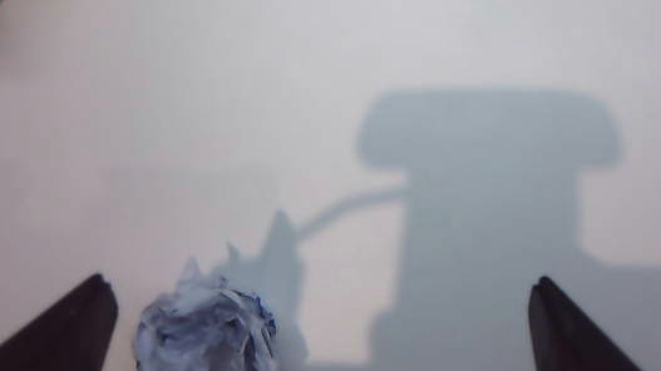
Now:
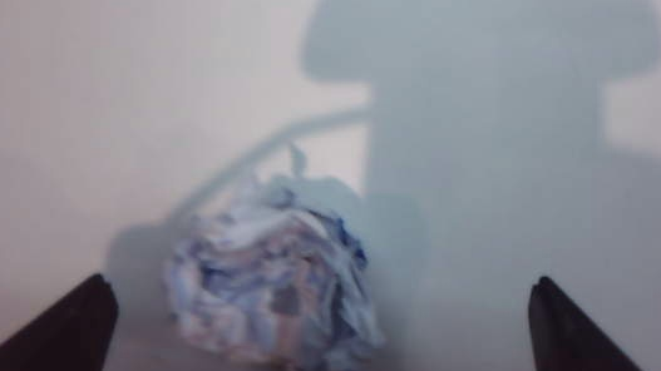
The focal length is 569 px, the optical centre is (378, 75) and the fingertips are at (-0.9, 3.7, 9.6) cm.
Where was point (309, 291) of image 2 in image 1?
[232, 348]
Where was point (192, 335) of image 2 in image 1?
out of view
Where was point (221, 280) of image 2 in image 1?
[171, 340]
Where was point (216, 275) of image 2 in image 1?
[168, 337]
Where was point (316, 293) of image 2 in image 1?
[236, 349]
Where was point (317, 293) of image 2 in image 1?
[237, 350]
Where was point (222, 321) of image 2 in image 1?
[170, 369]
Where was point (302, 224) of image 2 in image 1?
[229, 300]
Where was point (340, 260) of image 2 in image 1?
[255, 326]
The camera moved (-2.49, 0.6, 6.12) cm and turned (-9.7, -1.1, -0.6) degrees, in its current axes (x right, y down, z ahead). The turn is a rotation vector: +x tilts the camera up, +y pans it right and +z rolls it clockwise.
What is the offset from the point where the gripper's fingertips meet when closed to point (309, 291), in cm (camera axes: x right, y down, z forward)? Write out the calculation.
Match in image 1: (232, 348)
Lens distortion: small
With the camera's turn undone = (232, 348) rotated by (9.7, 1.1, 0.6) degrees = (250, 235)
Disparity in x = 250 - 309 = -59 px
Pixels from centre = 250 - 378 = -128 px
Depth = (focal length · move right - pixels from centre · move ahead) / disparity = (569 · (-2.49) - (-128) · 6.12) / (-59) = (-1416.81 - (-783.36)) / (-59) = -633.45 / (-59) = 10.7 cm
Right of the camera = (x - centre x) · depth / focal length = (309 - 378) · 10.7 / 569 = -1.3 cm
Down from the camera = (y - centre y) · depth / focal length = (291 - 75) · 10.7 / 569 = 4.1 cm
From the fingertips = (right, down, depth) - fingertips = (-1.3, 4.1, 10.7) - (-0.9, 3.7, 9.6) = (-0.4, 0.4, 1.1) cm
Between the fingers? maybe
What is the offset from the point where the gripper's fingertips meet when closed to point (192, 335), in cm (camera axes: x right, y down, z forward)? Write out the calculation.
Match in image 1: out of view, so can't triangulate
Estimated depth ≈ 10.4 cm
Right of the camera = (x - centre x) · depth / focal length = (192 - 378) · 10.4 / 569 = -3.4 cm
Down from the camera = (y - centre y) · depth / focal length = (335 - 75) · 10.4 / 569 = 4.8 cm
From the fingertips = (right, down, depth) - fingertips = (-3.4, 4.8, 10.4) - (-0.9, 3.7, 9.6) = (-2.5, 1.1, 0.8) cm
Between the fingers? maybe
